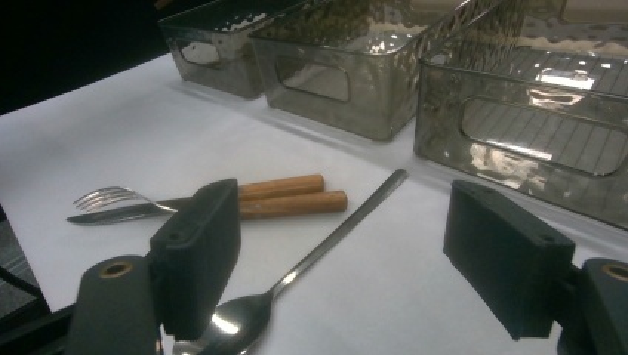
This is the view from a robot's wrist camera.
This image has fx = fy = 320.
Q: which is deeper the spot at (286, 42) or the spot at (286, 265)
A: spot at (286, 42)
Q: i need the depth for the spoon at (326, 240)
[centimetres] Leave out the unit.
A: 20.5
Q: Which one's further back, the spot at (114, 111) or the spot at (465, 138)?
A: spot at (114, 111)
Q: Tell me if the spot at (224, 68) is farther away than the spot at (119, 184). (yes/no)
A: Yes.
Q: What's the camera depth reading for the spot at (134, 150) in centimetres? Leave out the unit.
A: 32.0
